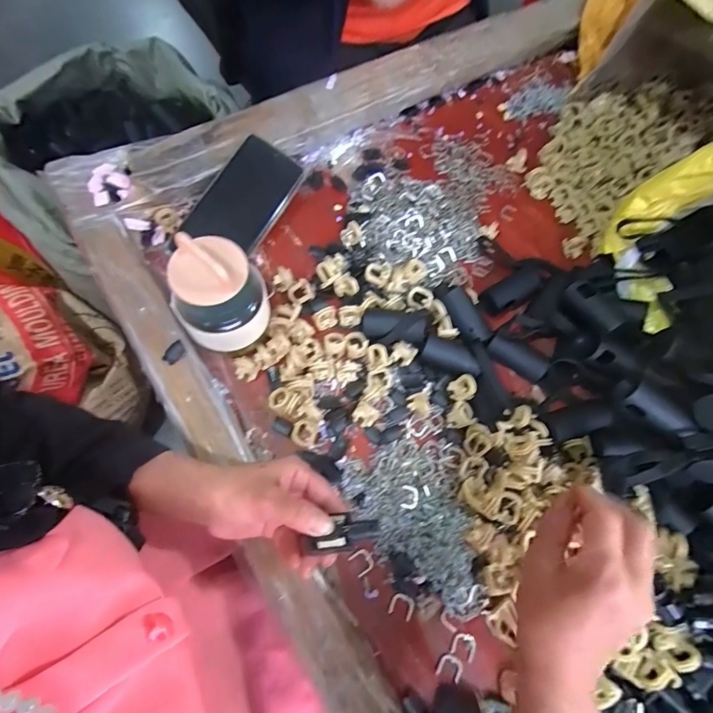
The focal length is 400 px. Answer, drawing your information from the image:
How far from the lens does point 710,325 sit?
0.34 m

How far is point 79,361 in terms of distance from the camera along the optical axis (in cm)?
75.5

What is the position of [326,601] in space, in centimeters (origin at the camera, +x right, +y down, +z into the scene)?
(-2.5, 20.1, 32.7)

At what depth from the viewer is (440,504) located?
0.37m

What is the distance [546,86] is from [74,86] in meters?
0.82

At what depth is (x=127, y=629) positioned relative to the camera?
0.19m

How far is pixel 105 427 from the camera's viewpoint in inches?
12.04

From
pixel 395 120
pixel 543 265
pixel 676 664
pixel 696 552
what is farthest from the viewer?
pixel 395 120

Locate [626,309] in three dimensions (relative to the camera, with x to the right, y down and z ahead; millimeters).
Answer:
(279, -49, 412)

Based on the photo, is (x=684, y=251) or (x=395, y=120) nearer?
(x=684, y=251)

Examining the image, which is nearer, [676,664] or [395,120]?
[676,664]

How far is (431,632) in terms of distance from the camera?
1.116ft

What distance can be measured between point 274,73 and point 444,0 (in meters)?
0.27

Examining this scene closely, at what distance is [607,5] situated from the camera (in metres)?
0.55

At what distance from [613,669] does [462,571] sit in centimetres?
13.3

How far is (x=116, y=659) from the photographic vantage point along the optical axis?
181 millimetres

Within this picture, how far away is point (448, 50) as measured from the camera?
20.52 inches

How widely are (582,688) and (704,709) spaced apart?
0.17 metres

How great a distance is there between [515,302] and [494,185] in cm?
17.2

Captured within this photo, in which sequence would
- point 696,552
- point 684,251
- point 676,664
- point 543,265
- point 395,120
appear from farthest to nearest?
point 395,120, point 543,265, point 684,251, point 696,552, point 676,664

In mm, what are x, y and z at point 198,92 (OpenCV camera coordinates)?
(-259, -431, 652)

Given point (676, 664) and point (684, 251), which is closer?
point (676, 664)

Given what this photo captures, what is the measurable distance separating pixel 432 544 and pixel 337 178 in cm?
41.4
